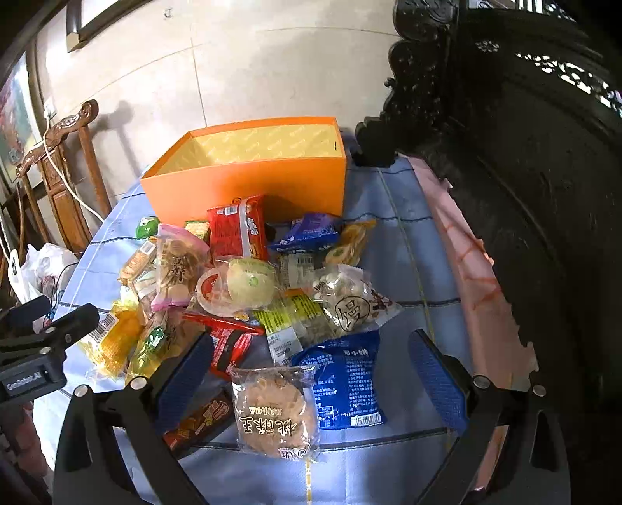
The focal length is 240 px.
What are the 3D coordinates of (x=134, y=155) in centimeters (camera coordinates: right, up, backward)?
(-56.2, 34.1, -54.5)

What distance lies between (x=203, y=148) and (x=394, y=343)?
554 mm

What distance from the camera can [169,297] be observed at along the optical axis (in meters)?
0.256

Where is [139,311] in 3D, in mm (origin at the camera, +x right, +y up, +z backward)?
(-228, -63, -252)

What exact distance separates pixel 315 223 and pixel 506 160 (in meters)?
0.329

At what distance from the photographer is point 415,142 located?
1.541 feet

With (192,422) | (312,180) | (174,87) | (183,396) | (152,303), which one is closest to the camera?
(183,396)

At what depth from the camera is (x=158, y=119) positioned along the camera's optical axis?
0.472 meters

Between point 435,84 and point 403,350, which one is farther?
point 435,84

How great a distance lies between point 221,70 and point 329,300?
56.4 centimetres

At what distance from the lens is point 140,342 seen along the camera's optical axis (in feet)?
0.748

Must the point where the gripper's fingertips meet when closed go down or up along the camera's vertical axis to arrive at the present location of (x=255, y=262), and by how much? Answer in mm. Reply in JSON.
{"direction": "up", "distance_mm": 38}

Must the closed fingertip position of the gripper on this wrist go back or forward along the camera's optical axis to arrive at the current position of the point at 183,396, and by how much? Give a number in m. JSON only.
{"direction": "back", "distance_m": 0.056}

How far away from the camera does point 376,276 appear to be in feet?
1.060

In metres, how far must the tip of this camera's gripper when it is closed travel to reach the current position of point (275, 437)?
0.128

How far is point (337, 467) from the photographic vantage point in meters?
0.173

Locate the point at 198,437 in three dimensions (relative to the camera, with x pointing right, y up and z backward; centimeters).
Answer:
(-12.2, -18.7, -18.4)

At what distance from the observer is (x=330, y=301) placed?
266 millimetres

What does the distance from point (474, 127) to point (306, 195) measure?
354 mm

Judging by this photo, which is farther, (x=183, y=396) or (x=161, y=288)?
(x=161, y=288)

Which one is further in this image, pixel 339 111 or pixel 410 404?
pixel 339 111

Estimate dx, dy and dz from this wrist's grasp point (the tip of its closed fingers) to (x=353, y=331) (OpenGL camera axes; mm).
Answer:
(46, -41, -133)

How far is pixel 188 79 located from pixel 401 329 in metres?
0.691

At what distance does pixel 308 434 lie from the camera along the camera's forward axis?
0.547 feet

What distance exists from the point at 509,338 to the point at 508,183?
0.232m

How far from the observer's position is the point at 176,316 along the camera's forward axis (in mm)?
253

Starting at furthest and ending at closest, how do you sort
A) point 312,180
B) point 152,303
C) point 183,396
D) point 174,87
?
1. point 174,87
2. point 312,180
3. point 152,303
4. point 183,396
